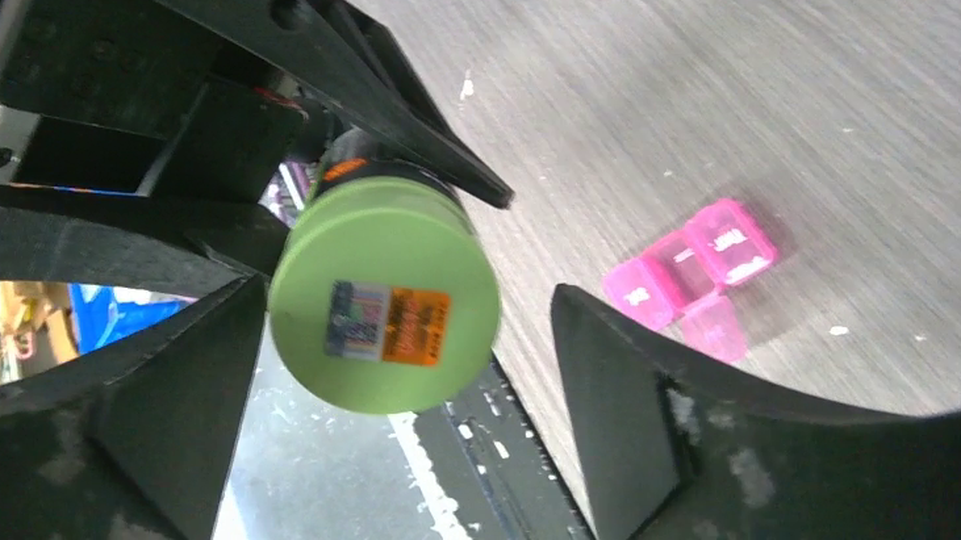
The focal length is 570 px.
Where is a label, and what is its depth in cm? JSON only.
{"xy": [385, 329], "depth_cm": 12.5}
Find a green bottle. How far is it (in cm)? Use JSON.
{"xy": [385, 291], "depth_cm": 12.2}
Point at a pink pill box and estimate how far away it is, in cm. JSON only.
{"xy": [664, 287], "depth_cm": 31.1}
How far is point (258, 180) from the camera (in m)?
0.202
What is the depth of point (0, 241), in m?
0.132
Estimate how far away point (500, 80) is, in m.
0.410
